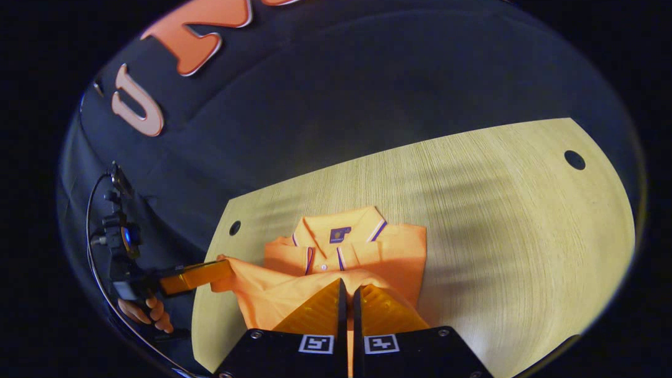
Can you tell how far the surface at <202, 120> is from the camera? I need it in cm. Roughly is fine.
34 centimeters.
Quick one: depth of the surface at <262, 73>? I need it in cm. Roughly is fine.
25 centimeters.
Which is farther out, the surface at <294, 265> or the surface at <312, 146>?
The surface at <312, 146>.
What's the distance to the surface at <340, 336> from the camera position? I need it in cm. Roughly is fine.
7 centimeters.
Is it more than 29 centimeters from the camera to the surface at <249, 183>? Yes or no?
Yes.
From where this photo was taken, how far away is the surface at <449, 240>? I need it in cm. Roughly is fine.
22 centimeters.
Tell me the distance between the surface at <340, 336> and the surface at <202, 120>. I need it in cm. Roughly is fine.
47 centimeters.
